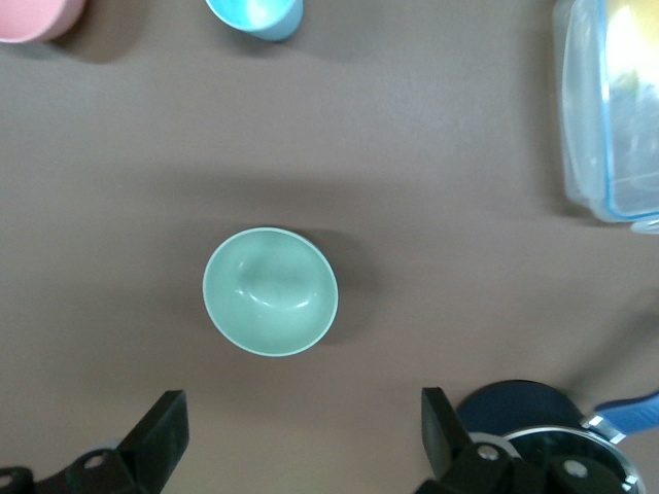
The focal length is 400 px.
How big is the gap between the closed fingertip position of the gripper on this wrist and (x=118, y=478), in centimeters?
7.9

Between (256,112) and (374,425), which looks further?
(374,425)

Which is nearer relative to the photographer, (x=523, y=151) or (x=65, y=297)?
(x=523, y=151)

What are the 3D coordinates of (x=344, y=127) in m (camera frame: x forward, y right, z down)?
(0.394, 0.012, -0.120)

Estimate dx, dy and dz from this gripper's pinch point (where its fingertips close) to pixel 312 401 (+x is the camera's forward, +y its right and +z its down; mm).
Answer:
(319, -13, 126)

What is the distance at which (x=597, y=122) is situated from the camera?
0.309 meters

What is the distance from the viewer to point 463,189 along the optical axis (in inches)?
15.75

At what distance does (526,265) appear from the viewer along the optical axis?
1.360ft

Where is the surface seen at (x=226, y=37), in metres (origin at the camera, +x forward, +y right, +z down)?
(0.381, -0.102, -0.203)

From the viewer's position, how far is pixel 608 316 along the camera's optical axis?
0.421 m

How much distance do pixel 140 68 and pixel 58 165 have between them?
143 millimetres

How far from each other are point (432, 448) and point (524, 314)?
34.5cm

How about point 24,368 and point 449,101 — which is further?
point 24,368

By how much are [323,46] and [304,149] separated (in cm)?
9.8

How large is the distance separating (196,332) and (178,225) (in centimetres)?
13.0

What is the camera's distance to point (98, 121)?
413 mm

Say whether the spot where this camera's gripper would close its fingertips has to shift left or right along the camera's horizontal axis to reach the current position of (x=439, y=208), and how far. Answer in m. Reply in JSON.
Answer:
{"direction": "right", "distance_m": 0.120}

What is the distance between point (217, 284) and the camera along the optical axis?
41.3 centimetres

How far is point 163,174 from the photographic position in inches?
16.63

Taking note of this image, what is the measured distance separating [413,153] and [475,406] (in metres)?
0.283

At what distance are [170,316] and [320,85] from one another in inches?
12.18

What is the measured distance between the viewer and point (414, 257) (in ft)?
1.389

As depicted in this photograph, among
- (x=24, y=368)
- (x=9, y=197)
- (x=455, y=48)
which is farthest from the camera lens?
(x=24, y=368)

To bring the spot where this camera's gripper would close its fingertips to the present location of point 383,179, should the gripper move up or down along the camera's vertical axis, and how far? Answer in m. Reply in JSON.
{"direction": "up", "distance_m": 0.130}

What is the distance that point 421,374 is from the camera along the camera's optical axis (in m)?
0.459

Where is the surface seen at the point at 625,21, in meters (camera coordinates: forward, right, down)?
(0.293, 0.217, -0.169)

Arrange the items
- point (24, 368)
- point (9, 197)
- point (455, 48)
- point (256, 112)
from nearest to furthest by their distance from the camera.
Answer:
point (455, 48), point (256, 112), point (9, 197), point (24, 368)
